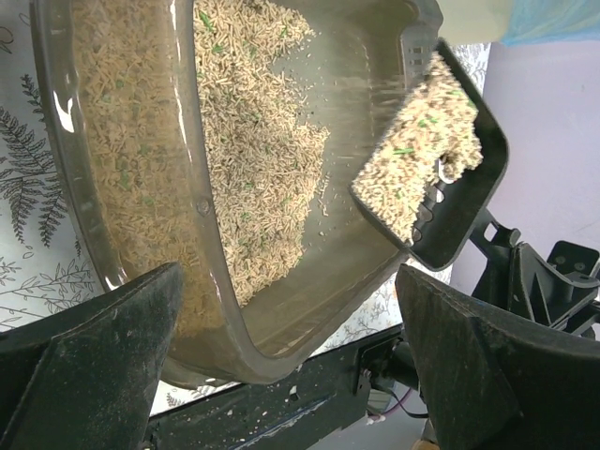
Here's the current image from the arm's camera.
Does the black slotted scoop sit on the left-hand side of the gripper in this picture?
no
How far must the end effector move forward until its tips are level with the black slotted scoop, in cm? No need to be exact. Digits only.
8
